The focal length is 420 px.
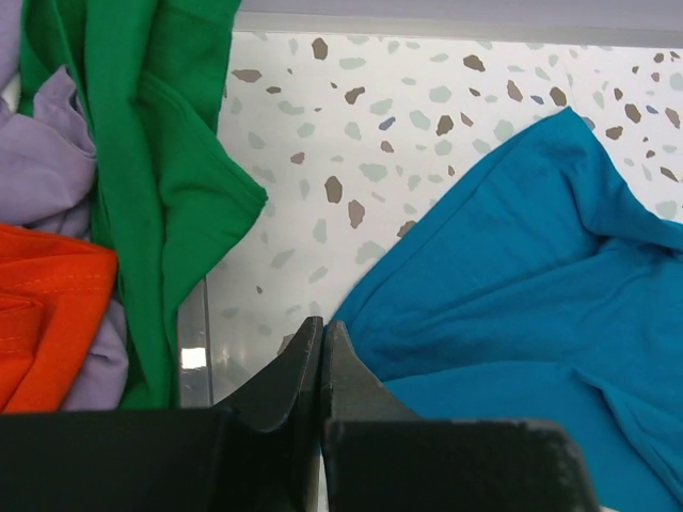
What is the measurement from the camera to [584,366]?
0.941 feet

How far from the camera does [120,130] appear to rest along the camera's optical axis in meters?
0.162

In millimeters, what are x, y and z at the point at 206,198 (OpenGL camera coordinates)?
(-59, 25, -174)

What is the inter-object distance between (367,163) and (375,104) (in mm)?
51

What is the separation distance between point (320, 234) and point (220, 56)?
13.5 centimetres

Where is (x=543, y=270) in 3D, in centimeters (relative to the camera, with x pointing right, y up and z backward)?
(14.2, -0.8, -30.1)

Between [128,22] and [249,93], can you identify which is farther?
[249,93]

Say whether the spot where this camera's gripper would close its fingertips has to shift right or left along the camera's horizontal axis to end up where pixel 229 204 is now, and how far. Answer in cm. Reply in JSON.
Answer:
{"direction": "left", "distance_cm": 4.1}

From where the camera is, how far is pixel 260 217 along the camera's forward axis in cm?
27.9

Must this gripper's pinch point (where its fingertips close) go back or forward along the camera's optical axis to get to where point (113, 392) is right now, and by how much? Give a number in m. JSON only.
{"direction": "forward", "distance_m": 0.042}

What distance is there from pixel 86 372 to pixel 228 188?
109mm

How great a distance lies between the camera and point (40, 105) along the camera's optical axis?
8.30 inches

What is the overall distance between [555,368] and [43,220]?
315 millimetres

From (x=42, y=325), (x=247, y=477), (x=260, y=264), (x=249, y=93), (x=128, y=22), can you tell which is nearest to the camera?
(x=247, y=477)

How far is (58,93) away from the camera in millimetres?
208

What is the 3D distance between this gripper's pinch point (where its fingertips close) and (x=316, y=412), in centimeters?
6.7

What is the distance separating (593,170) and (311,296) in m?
0.241

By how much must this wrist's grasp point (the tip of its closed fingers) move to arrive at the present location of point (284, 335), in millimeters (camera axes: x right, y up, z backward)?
(-32, -23, -113)

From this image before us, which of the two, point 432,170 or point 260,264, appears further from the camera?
point 432,170

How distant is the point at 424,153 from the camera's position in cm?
31.2

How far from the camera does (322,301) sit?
10.66 inches

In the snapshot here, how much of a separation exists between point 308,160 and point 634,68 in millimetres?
312

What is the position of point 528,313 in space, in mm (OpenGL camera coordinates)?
(126, -37, -290)

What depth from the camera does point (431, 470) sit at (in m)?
0.031

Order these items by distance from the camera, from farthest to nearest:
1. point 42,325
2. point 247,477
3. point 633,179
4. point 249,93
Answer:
1. point 633,179
2. point 249,93
3. point 42,325
4. point 247,477

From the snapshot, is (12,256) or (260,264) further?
(260,264)

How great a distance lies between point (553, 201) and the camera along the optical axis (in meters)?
0.315
